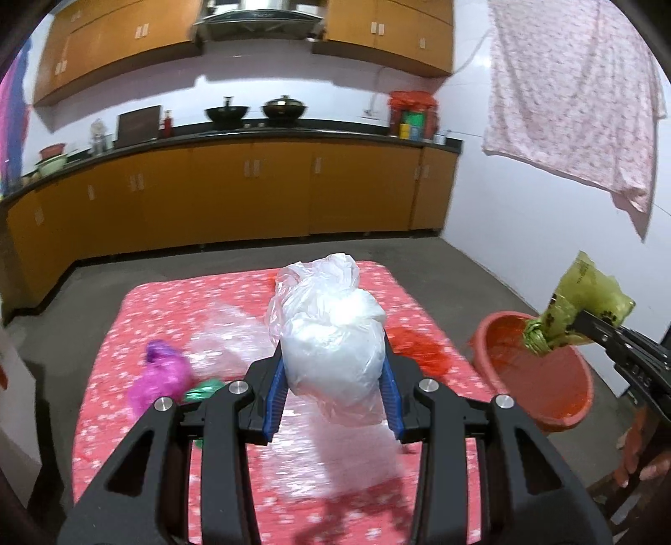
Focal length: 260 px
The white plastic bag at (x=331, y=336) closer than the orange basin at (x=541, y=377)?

Yes

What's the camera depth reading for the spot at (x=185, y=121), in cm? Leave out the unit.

150.8

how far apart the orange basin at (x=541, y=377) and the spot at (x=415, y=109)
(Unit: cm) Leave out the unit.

211.5

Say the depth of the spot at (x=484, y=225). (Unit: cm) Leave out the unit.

163.0

